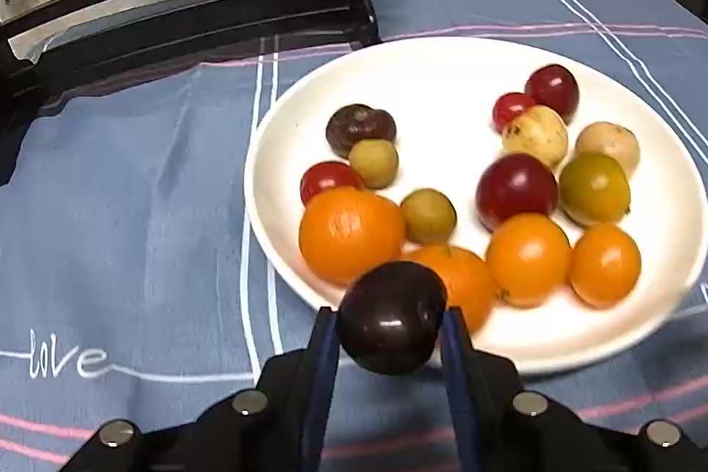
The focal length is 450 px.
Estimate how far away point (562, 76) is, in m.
0.268
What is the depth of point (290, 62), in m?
0.362
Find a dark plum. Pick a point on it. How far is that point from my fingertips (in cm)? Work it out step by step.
Where the fingertips would meet: at (386, 321), depth: about 13.1 cm
Dark plum: at (391, 317), depth: about 10.9 cm
Ahead = object depth - fingertip depth = 10.9 - 13.1 = -2.2 cm
Right of the fingertips: about 0.1 cm
Down from the fingertips: about -0.7 cm
Distance = sqrt(ahead^2 + right^2 + down^2) = sqrt((-2.2)^2 + 0.1^2 + (-0.7)^2) = 2.3 cm
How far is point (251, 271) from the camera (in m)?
0.212
